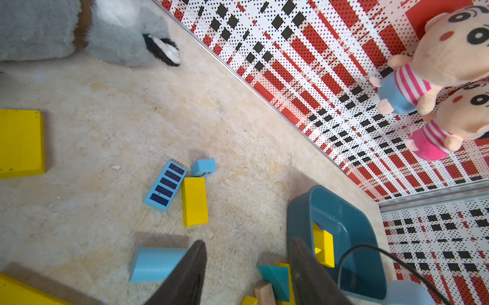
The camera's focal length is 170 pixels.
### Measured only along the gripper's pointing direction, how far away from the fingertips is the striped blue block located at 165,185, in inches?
4.6 inches.

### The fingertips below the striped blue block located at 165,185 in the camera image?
Yes.

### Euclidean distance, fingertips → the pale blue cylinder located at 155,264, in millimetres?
134 millimetres.

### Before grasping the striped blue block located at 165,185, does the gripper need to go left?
Yes.

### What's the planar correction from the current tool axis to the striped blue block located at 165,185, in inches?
4.2 inches left / 2.0 inches down.

